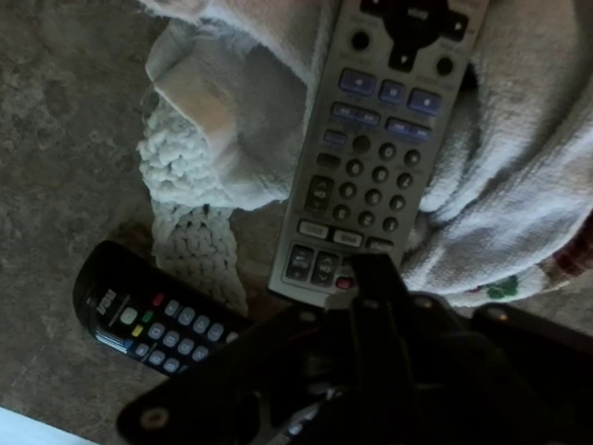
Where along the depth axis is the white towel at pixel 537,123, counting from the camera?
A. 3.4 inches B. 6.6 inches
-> B.
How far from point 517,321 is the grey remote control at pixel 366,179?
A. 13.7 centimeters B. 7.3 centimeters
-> B.
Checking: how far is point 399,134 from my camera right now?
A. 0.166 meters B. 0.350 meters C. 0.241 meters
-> A.
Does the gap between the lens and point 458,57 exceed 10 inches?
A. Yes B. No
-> B.
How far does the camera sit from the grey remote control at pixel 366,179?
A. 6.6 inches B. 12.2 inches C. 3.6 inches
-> A.
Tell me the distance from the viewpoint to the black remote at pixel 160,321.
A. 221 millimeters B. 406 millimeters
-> A.
